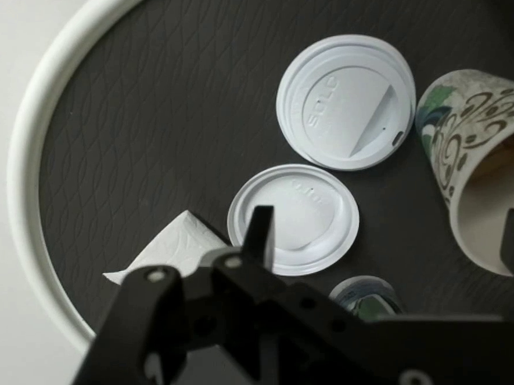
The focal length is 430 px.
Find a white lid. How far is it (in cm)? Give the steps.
Location: (316, 213)
Edge pixels: (245, 184), (344, 253)
Size in the image = √((344 - 245)² + (253 - 184)²) = 121 px
Actual size ≈ 9.3 cm
Depth = focal length × actual size / size in the image = 430 × 9.3 / 121 = 33.0 cm
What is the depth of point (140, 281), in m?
0.10
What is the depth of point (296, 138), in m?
0.28
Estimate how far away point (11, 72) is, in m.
0.27
